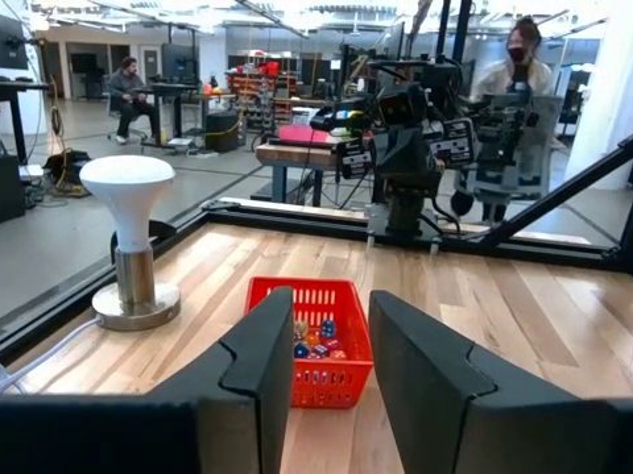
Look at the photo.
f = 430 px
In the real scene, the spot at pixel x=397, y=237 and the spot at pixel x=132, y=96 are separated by 413 cm, point to point.
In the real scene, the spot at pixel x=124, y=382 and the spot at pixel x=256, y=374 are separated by 36 cm, point to point.
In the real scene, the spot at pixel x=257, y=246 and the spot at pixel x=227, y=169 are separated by 315 cm, point to point.
